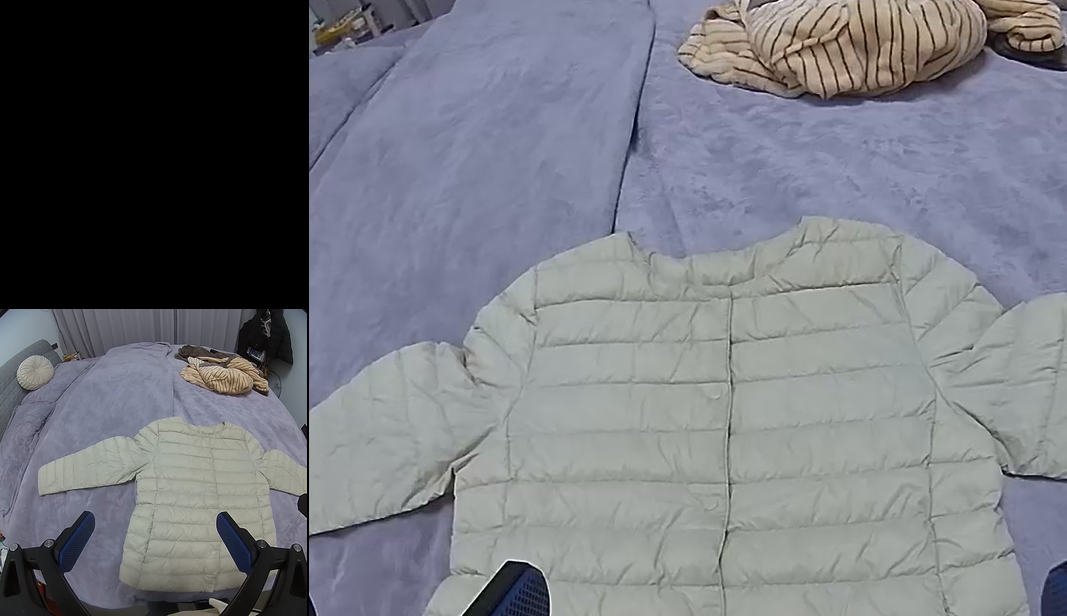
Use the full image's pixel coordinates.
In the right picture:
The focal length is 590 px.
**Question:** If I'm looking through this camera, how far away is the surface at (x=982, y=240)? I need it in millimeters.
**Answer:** 514 millimeters.

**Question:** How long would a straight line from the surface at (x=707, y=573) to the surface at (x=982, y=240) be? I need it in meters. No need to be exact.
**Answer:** About 0.40 meters.

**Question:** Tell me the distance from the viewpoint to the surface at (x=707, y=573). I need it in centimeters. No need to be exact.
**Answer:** Around 35 centimeters.

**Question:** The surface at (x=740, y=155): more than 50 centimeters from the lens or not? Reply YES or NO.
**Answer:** YES.

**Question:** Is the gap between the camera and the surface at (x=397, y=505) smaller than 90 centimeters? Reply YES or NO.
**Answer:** YES.

